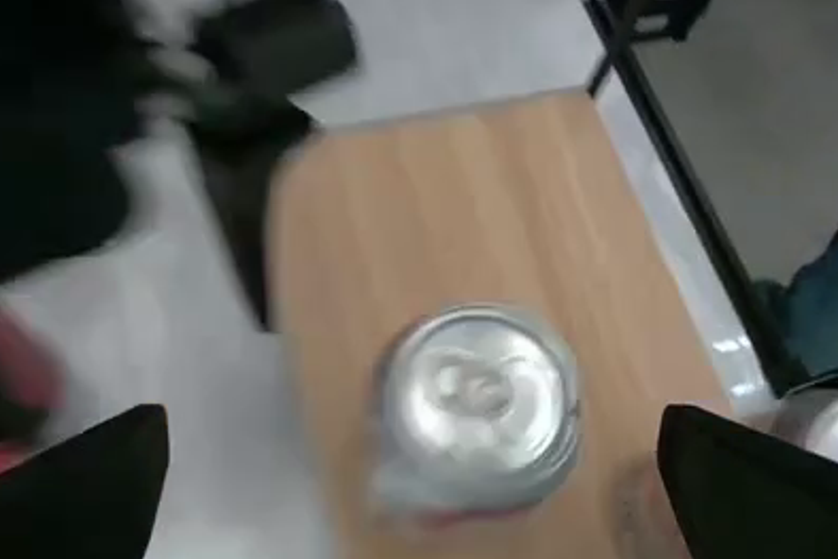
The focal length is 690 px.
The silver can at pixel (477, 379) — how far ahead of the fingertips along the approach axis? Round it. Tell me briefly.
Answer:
8cm or so.
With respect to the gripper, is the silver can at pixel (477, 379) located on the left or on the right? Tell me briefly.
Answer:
Right, no doubt.
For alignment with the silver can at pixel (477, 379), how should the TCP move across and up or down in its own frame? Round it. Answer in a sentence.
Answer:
It's 3cm right and 3cm down.
